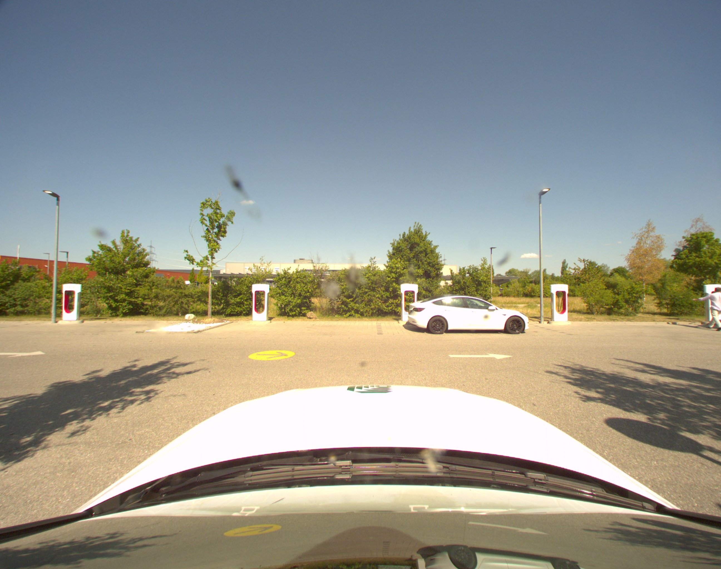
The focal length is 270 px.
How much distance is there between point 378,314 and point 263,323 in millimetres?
6222

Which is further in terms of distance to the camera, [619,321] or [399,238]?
[399,238]

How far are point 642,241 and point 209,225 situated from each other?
44409 millimetres

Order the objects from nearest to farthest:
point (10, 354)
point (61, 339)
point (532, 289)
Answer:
point (10, 354)
point (61, 339)
point (532, 289)

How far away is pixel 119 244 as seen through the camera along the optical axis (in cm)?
1938

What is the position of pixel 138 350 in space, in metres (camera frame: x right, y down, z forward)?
(-5.78, 1.70, 6.88)

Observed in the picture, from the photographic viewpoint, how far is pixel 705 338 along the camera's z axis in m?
8.90

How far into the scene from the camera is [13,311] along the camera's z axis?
596 inches

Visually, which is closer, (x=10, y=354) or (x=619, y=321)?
(x=10, y=354)

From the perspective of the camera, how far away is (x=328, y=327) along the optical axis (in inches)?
449

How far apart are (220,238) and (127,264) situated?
38.3 feet

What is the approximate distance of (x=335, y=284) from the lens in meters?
15.1

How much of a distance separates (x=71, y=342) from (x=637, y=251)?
143ft

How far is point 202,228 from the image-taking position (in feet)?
42.1

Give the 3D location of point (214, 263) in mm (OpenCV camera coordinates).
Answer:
(-7314, -928, 13024)

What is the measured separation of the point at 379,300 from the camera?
15.2 metres

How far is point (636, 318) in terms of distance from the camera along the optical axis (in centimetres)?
1344

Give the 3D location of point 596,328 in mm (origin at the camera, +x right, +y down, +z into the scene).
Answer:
(9630, 1867, 11250)

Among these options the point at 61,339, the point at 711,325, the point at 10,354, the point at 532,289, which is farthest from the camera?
the point at 532,289

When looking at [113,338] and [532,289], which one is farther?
[532,289]

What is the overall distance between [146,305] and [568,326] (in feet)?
70.5

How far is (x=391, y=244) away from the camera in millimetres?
18915

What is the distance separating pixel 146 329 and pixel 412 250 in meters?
14.7
